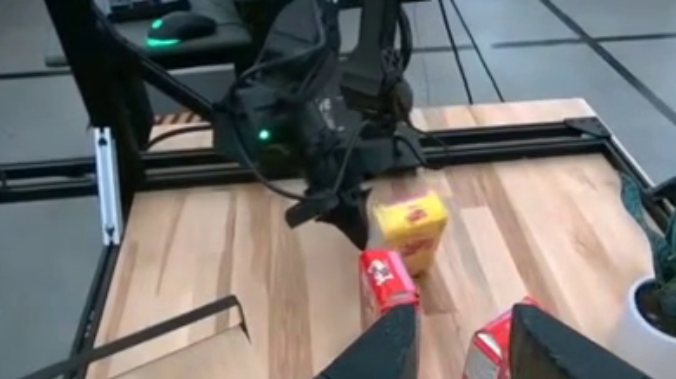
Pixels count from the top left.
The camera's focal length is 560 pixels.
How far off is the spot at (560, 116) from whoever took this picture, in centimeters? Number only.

95.5

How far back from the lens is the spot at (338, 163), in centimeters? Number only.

67.6

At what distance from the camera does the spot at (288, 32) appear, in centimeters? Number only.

65.9

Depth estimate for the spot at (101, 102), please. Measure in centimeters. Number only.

77.3

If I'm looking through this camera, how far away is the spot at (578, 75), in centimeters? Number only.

296.2

